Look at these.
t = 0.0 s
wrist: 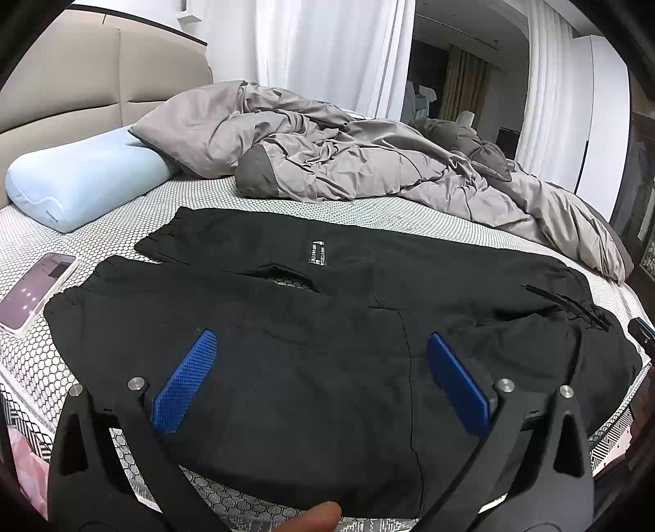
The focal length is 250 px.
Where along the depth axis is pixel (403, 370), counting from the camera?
18.2 cm
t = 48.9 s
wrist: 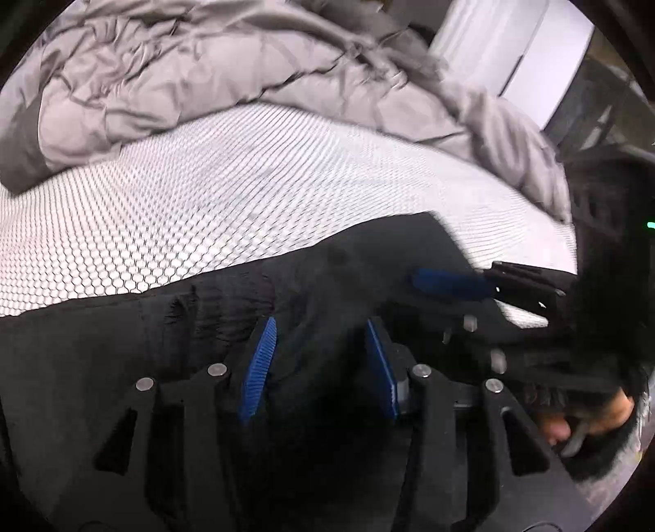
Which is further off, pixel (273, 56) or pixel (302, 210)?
pixel (273, 56)
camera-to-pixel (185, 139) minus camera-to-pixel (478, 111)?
-17.8 cm
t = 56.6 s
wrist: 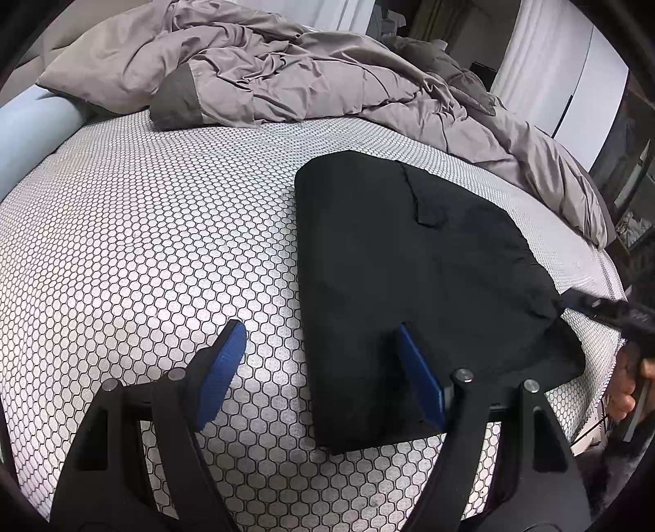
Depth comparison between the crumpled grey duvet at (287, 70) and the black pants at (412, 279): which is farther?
the crumpled grey duvet
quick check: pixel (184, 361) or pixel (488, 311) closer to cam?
pixel (184, 361)
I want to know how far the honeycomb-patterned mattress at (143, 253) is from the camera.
17.2 cm
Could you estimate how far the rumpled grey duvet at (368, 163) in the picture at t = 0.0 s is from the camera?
64.8 cm
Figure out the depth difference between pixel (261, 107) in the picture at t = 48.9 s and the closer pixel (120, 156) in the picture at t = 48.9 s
14.8 cm
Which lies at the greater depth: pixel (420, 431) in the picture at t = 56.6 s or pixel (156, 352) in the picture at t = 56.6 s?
pixel (156, 352) in the picture at t = 56.6 s
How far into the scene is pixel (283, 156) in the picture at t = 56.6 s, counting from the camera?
33.1 cm
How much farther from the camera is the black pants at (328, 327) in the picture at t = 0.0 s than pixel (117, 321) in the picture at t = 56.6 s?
8.1 cm
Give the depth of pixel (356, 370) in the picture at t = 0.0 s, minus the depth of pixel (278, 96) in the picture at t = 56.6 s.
-21.8 cm
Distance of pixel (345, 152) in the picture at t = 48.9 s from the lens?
34.5 cm
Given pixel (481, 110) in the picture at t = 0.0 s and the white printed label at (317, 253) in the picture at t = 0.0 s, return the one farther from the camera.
pixel (481, 110) in the picture at t = 0.0 s
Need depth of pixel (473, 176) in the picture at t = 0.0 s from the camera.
68.7 cm
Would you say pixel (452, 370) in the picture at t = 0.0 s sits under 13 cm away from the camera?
yep
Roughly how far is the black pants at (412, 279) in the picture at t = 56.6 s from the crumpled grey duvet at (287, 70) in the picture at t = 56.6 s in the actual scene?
52.5 cm
